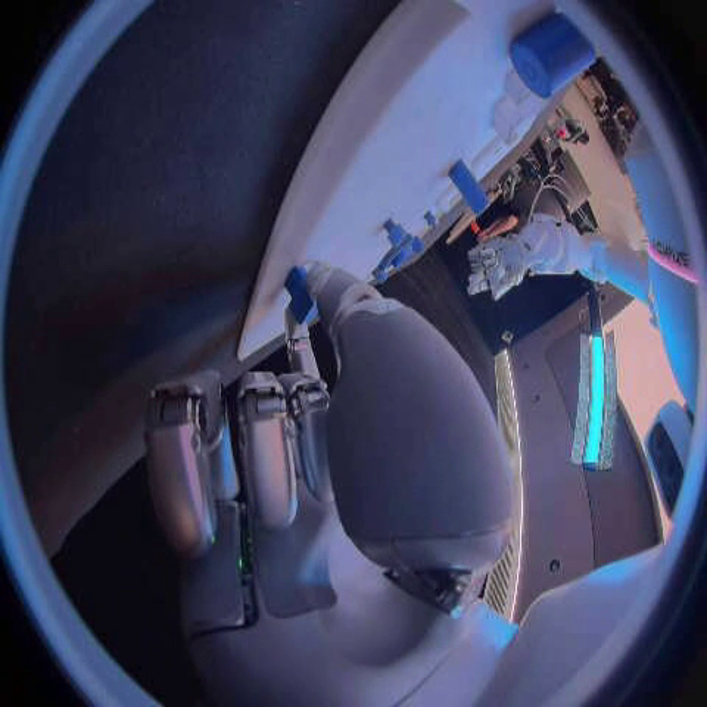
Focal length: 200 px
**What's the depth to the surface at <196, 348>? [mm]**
105 mm

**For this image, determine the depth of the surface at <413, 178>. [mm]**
96 mm

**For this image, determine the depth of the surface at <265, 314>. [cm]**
13.7 cm

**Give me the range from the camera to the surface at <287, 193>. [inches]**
2.8 in

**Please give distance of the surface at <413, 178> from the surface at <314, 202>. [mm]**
68 mm

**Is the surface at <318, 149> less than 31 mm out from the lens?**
nope

